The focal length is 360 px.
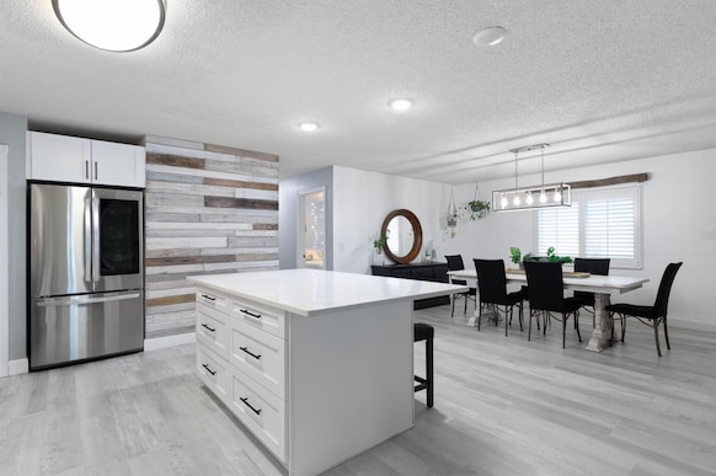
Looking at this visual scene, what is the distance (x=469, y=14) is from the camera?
190 centimetres

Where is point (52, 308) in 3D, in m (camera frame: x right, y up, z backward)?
(-2.87, -0.66, -3.35)

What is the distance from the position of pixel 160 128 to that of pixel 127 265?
1.47 m

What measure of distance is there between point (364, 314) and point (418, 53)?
1649 mm

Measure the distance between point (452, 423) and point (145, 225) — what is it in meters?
3.56

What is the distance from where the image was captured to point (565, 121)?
362 centimetres

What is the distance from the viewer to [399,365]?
7.40ft

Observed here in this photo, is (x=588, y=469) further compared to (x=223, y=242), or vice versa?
(x=223, y=242)

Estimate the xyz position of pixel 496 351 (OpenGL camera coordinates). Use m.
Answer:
(1.48, -1.21, -3.95)

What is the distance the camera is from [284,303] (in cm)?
170

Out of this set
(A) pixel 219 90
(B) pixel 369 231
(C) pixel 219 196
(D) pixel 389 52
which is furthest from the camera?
(B) pixel 369 231

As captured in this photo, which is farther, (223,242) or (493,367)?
(223,242)

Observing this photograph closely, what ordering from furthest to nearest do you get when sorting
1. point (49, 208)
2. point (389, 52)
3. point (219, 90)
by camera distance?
point (49, 208) > point (219, 90) > point (389, 52)

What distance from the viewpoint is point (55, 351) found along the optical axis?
3360 millimetres

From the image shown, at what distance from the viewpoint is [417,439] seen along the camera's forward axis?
86.4 inches

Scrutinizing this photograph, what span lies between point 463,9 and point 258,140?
2970 mm

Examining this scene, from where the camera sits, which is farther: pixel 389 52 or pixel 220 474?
pixel 389 52

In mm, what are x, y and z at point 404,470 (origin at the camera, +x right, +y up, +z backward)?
(237, -1205, -1906)

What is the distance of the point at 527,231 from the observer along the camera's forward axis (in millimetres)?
6647

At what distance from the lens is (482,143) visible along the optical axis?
14.7 ft

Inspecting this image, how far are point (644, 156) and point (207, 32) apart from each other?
5801 mm

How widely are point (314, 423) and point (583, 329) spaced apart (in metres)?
4.47

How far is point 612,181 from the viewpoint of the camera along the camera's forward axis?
5534mm
